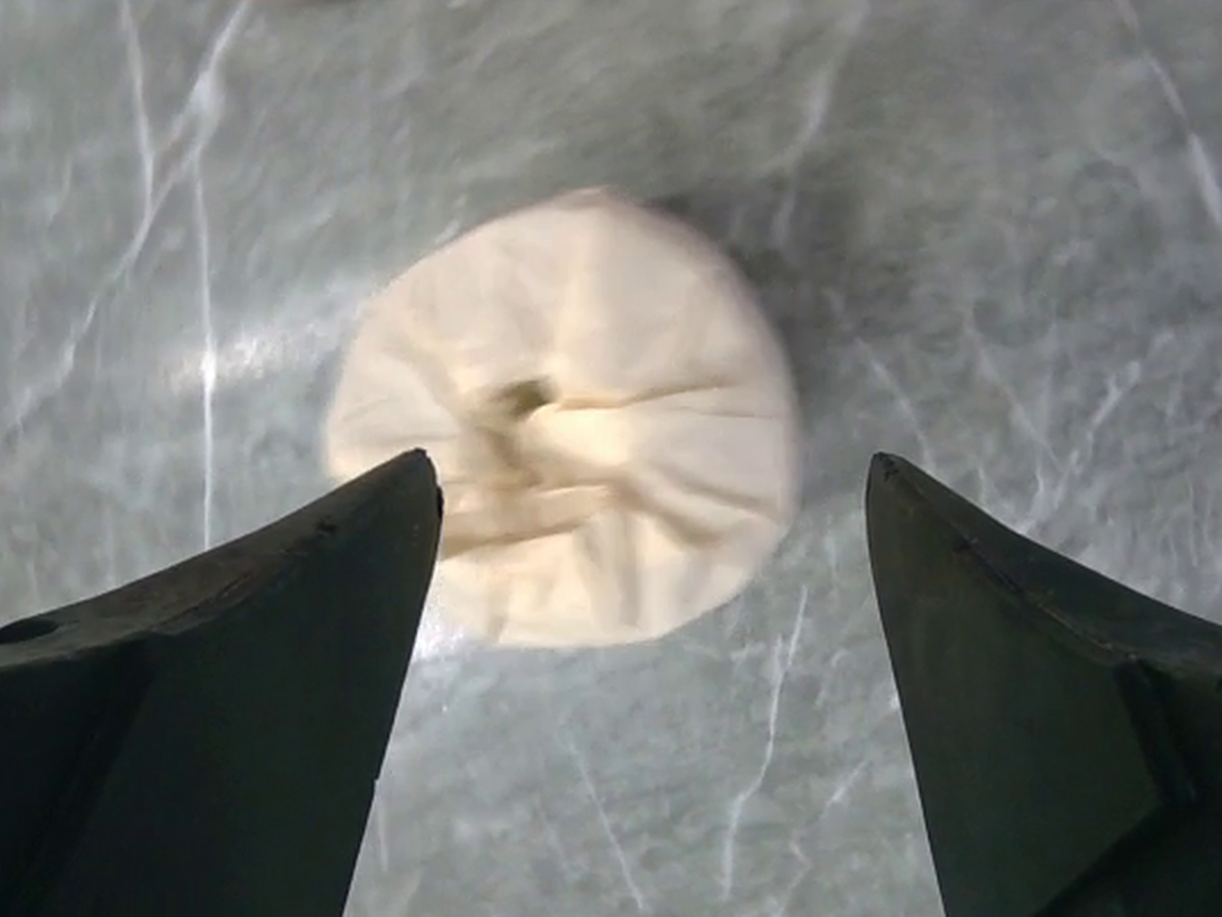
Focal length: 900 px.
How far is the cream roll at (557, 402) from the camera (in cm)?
21.6
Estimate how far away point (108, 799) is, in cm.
6.5
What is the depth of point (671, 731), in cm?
34.4
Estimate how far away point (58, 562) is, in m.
0.359
